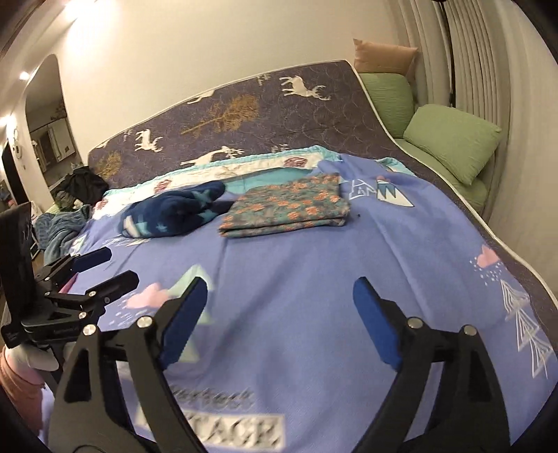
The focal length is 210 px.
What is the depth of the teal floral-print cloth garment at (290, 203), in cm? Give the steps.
Real size ~ 21.3 cm
Edges: (228, 211), (343, 198)
Size in the image = sqrt((343 - 228)**2 + (211 - 198)**2) = 116 px
Distance = focal length * real size / size in the image = 210 * 21.3 / 116 = 38.6 cm
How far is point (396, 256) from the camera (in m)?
0.28
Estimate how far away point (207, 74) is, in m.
1.04
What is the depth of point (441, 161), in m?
0.66
